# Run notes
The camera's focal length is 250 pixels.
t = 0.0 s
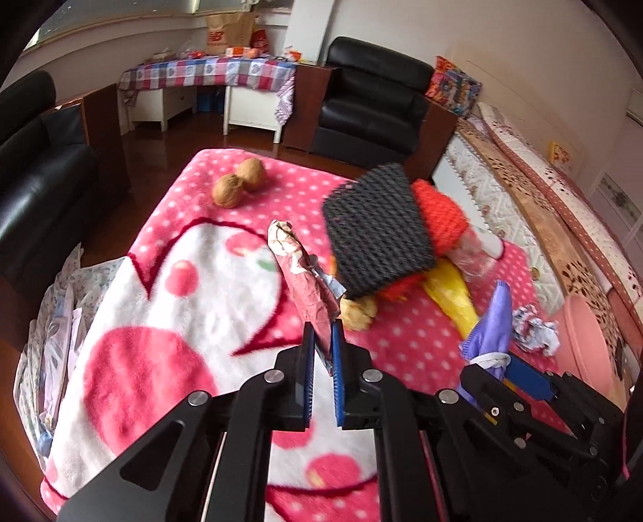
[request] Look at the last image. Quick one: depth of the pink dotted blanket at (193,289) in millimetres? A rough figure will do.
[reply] About 174 mm
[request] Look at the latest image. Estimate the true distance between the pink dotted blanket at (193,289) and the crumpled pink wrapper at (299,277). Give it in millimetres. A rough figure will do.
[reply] About 105 mm
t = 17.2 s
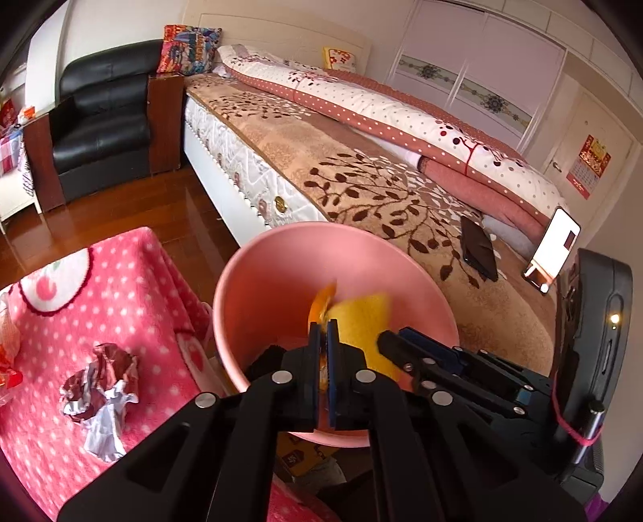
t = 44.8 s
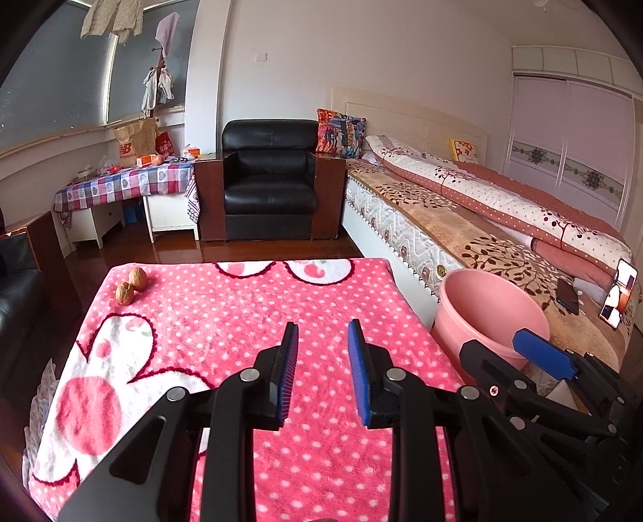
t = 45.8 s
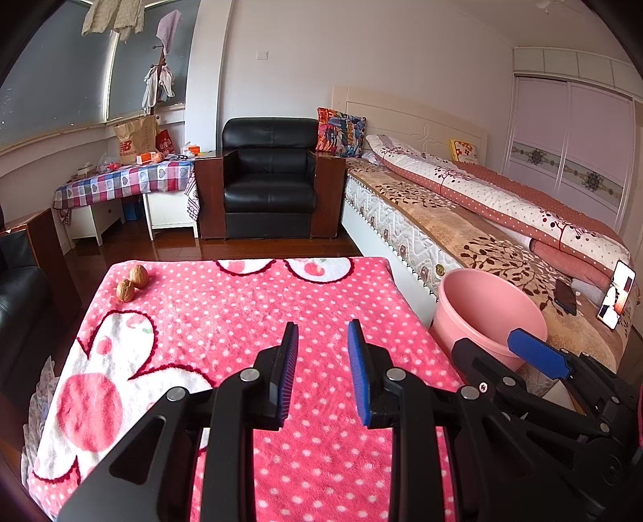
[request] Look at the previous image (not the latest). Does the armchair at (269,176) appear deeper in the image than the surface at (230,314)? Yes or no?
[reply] Yes
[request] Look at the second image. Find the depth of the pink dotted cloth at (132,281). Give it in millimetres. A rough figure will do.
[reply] About 181 mm
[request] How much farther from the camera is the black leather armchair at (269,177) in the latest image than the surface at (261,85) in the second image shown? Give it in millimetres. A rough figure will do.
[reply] 777 mm
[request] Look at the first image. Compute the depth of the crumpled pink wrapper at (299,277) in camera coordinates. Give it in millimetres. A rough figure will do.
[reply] About 122 mm
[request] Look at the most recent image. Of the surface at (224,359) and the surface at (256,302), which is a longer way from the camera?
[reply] The surface at (256,302)
